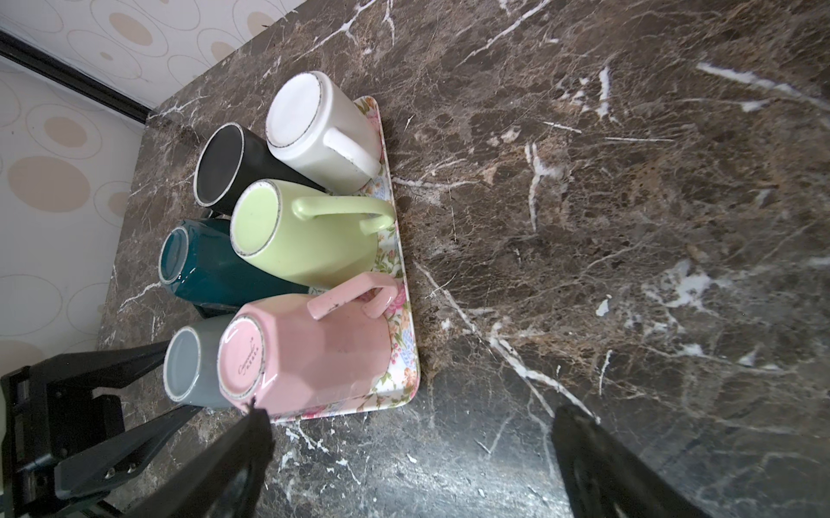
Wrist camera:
**i need the depth for the green mug seen at (304, 234)
(in centimeters) A rough figure will do. Say it as you would aloud.**
twenty-one centimetres

**What's the pink mug seen at (304, 348)'s width in centimeters? A rough figure will do. Say it as you would aloud.**
seven centimetres

**Tell me if the green mug seen at (304, 234) would slide into a 4 centimetres opening without touching the sides. True or false?**
false

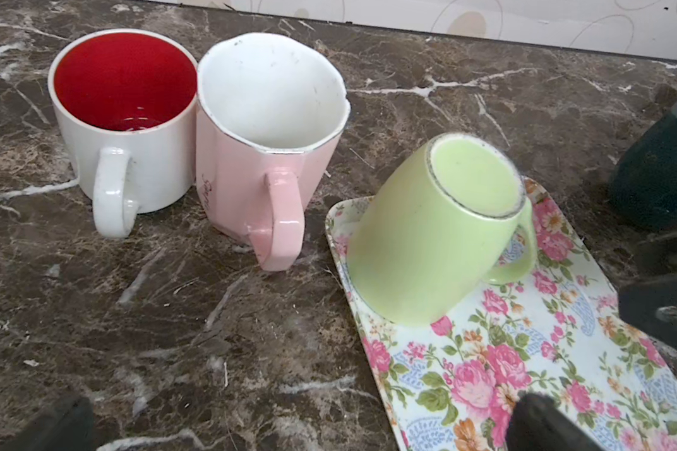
**i need the depth for the flowered tray seen at (535, 335)
(in centimeters) A rough figure will do. Say it as you would aloud.**
thirty centimetres

**What's the light green mug seen at (451, 206)'s width in centimeters? A rough figure will do. Say it as you would aloud.**
eight centimetres

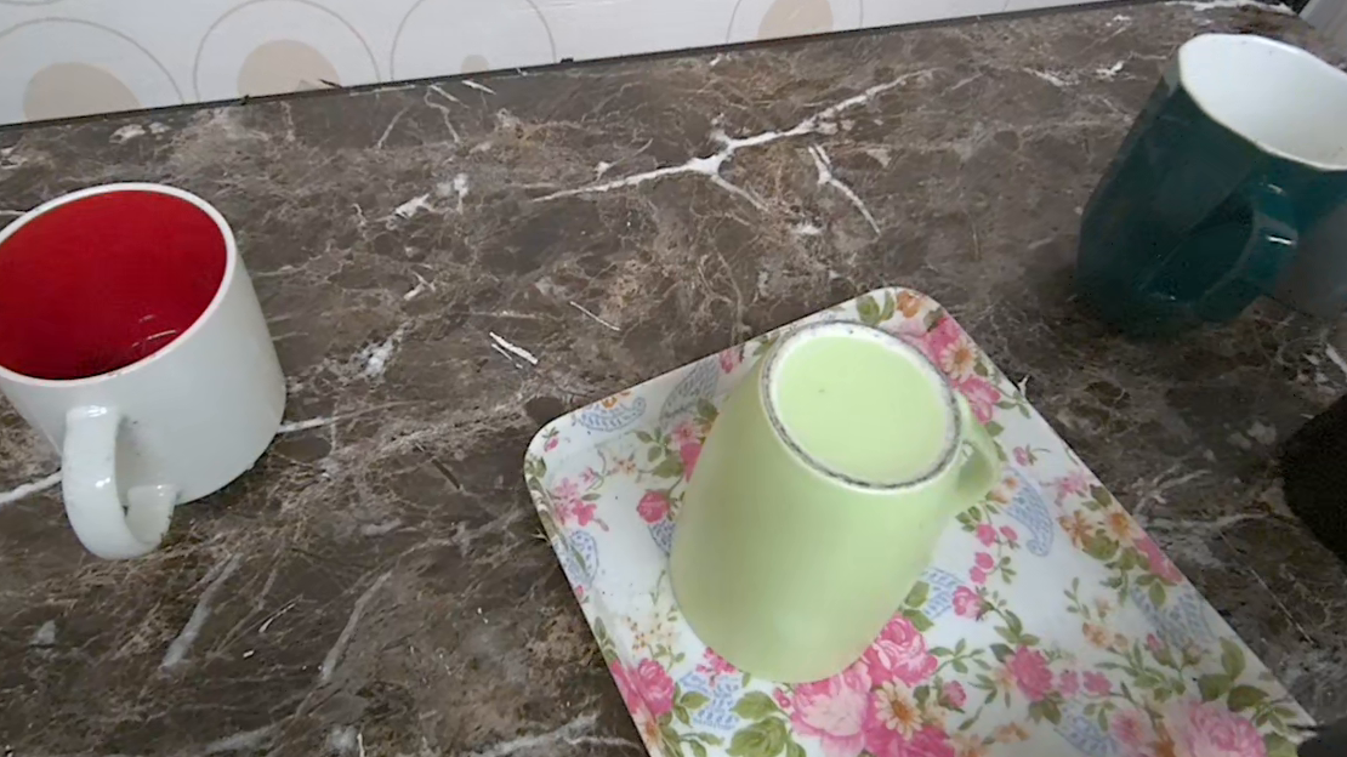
**i need the depth for the light green mug seen at (848, 454)
(in centimeters) A rough figure will do. Say it as you would aloud.**
twenty-two centimetres

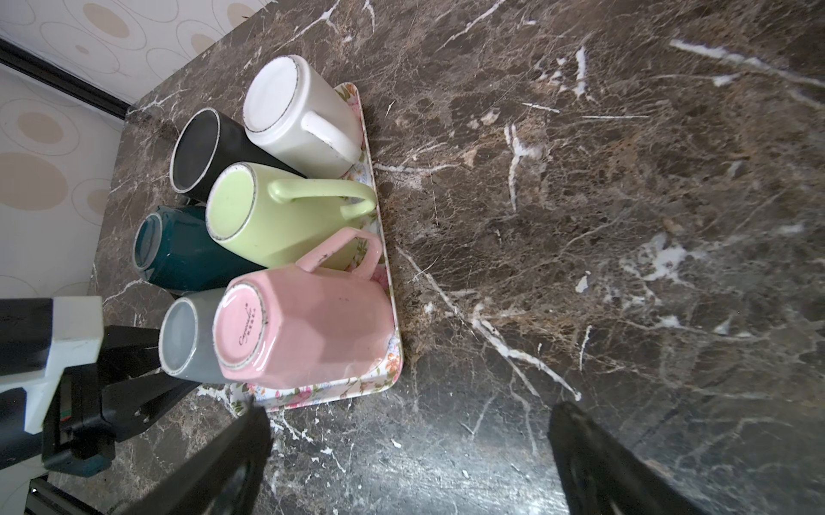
**i need the depth for the tray seen at (371, 383)
(in centimeters) A rough figure will do. Say it as you would aloud.**
twenty-four centimetres

